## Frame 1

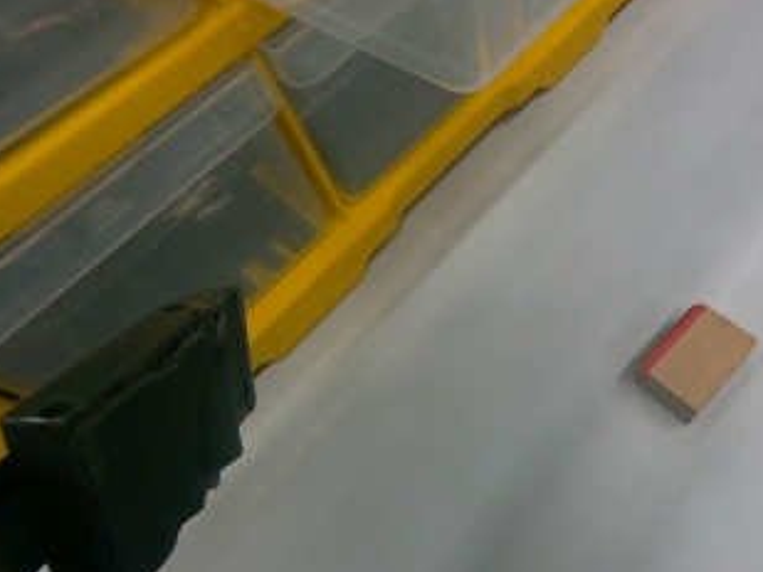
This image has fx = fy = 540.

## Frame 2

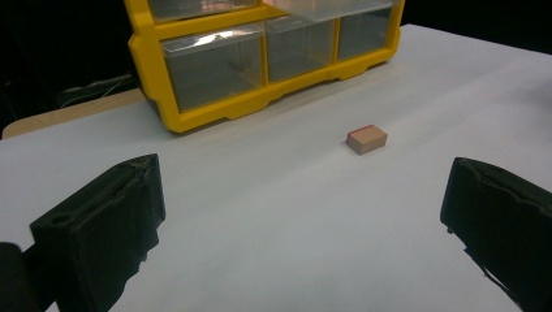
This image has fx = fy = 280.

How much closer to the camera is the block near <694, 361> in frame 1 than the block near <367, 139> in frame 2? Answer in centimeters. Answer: 10.9 cm
